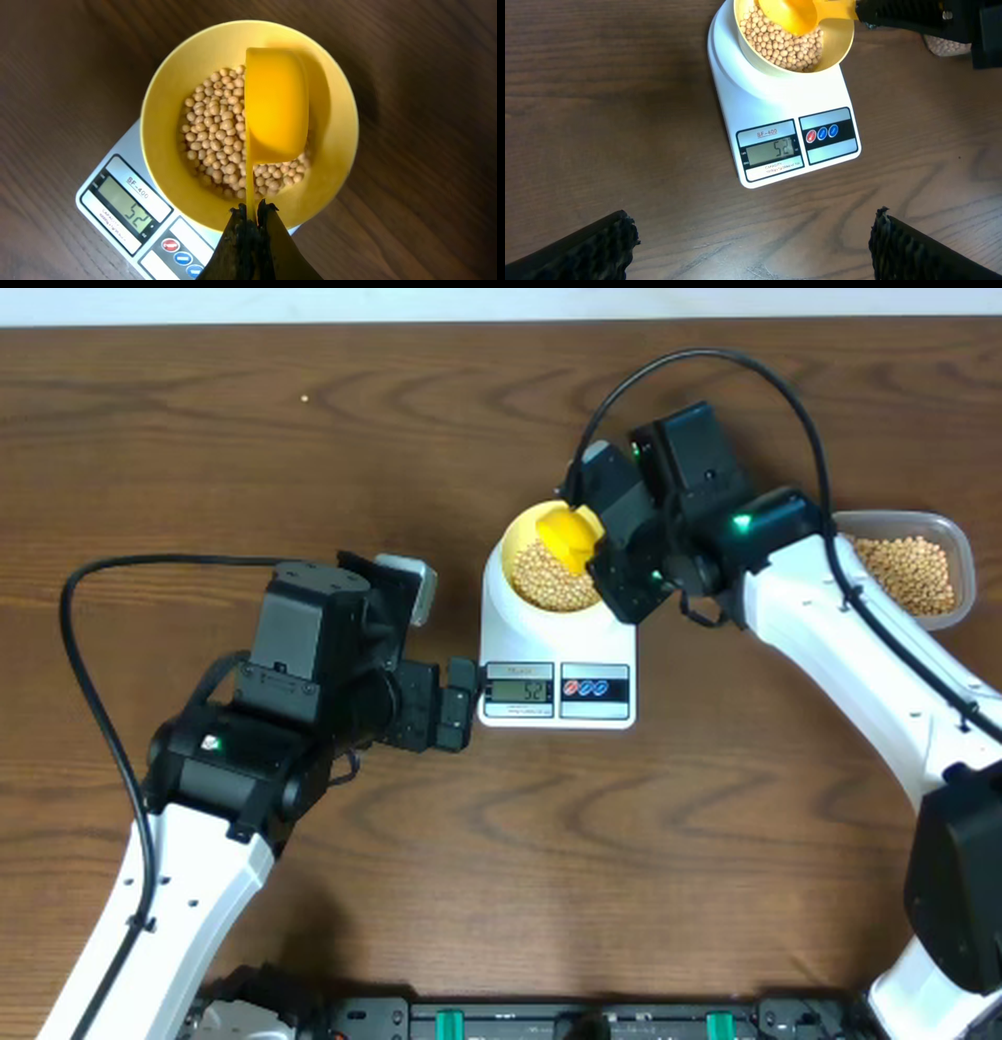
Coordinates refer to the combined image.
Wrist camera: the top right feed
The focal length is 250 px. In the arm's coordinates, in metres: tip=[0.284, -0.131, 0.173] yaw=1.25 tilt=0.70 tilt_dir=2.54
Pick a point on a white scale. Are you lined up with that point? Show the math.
White scale: pixel (735, 109)
Going straight down, the gripper lands at: (714, 207)
Offset right in the picture ≈ 0.015 m
Offset up in the picture ≈ 0.101 m
Picture right, in the arm's axes = (cos(yaw), sin(yaw)) = (cos(1.25), sin(1.25)) = (0.315, 0.949)
Picture up, in the arm's axes = (-sin(yaw), cos(yaw)) = (-0.949, 0.315)
Move = offset right × picture right + offset up × picture up = 0.015 × (0.315, 0.949) + 0.101 × (-0.949, 0.315) = (-0.091, 0.046) m
Goal = tip + move = (0.284, -0.131) + (-0.091, 0.046) = (0.193, -0.085) m
Length of the move = √((-0.091)² + 0.046²) = 0.102 m
Lined up (within 0.02 m)? 0.102 ≥ 0.02, so no
